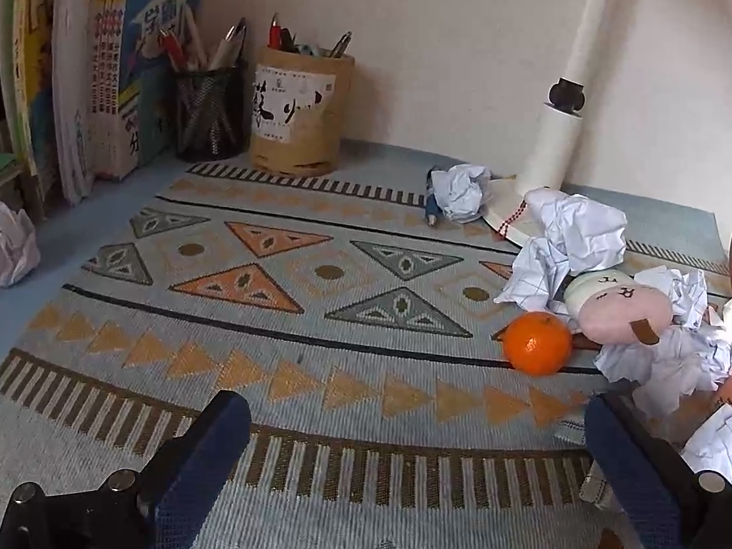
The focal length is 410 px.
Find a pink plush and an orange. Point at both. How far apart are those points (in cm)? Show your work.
Pink plush: at (632, 312), depth ≈ 19.0 cm
Orange: at (537, 342), depth ≈ 20.9 cm
Difference in the image plane ≈ 5.1 cm
Depth difference = 20.9 - 19.0 = 1.9 cm
Total distance = √(difference in the image plane² + depth difference²) = √(5.1² + 1.9²) = 5.4 cm
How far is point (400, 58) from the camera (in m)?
0.398
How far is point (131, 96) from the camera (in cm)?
28.4
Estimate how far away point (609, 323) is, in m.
0.194
